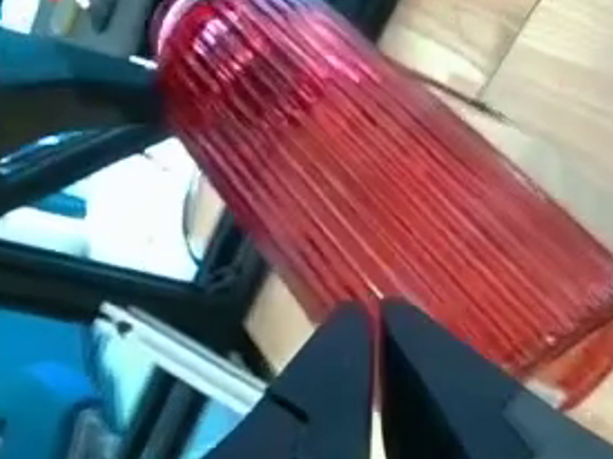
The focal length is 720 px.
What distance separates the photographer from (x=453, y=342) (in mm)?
89

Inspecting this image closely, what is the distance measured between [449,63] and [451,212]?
0.301 meters

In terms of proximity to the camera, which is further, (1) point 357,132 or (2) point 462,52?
(2) point 462,52

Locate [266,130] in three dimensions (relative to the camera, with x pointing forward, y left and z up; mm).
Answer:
(166, 9, 23)

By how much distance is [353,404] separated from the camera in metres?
0.072

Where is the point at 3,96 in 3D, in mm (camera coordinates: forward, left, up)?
(162, 69, 30)

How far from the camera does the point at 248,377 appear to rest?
1.592 feet

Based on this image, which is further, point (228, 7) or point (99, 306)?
point (99, 306)

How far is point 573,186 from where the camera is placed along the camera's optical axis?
328mm

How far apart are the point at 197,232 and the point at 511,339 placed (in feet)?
1.753

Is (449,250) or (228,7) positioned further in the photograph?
(228,7)

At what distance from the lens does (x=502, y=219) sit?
0.461 feet

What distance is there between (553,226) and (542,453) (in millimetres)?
87

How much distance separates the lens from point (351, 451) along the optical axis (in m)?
0.063

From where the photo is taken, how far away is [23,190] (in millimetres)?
436

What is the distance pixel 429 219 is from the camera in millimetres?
142

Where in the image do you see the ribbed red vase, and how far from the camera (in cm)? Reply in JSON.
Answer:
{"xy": [388, 261], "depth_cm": 14.2}

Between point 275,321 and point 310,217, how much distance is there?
0.366 metres
